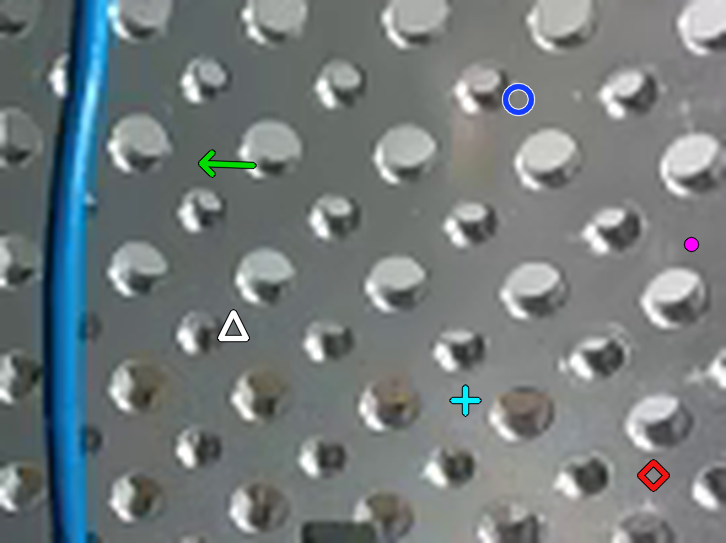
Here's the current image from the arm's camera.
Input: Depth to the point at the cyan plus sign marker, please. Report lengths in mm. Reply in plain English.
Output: The point at the cyan plus sign marker lies at roughly 257 millimetres from the camera.
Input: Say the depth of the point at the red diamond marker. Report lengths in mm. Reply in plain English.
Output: The estimated depth of the point at the red diamond marker from the camera is 259 millimetres.
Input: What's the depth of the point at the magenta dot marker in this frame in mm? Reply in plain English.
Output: The distance between the lens and the point at the magenta dot marker is 248 millimetres.
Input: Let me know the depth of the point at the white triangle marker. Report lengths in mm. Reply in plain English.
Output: The estimated depth of the point at the white triangle marker from the camera is 254 millimetres.
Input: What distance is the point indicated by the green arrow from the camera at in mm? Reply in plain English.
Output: The distance from the camera to the point indicated by the green arrow comes out to 246 millimetres.
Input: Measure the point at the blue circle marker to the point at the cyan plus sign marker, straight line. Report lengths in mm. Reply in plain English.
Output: The distance from the point at the blue circle marker to the point at the cyan plus sign marker is 47 millimetres.
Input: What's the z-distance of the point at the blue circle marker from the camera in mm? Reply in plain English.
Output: In camera coordinates, the point at the blue circle marker has a depth of 242 millimetres.
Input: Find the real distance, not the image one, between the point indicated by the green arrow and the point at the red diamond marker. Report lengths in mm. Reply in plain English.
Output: The 3D distance between the point indicated by the green arrow and the point at the red diamond marker comes to 85 millimetres.
